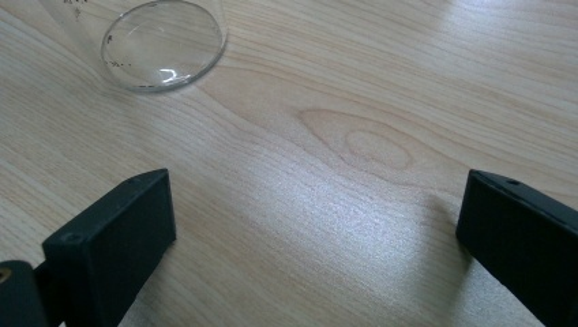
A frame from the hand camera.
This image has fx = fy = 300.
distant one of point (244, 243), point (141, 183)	point (244, 243)
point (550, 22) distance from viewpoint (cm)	13.6
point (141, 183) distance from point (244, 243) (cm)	3.8
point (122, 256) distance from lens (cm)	6.2
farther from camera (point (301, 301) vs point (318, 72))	point (318, 72)
